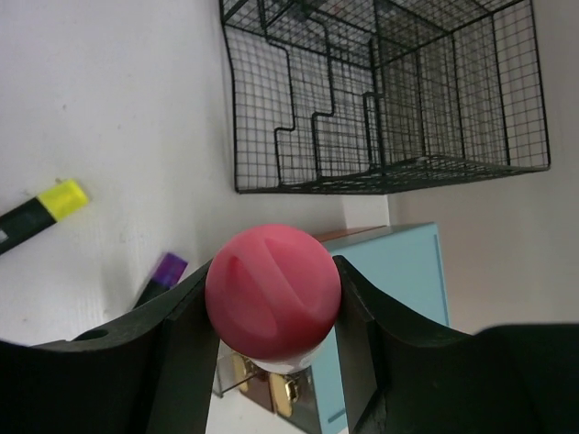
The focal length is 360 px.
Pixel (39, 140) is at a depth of 323 mm.
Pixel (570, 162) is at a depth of 442 mm.
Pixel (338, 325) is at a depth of 129 mm.
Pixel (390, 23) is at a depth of 507 mm.
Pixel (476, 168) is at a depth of 375 mm.
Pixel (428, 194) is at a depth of 598 mm.
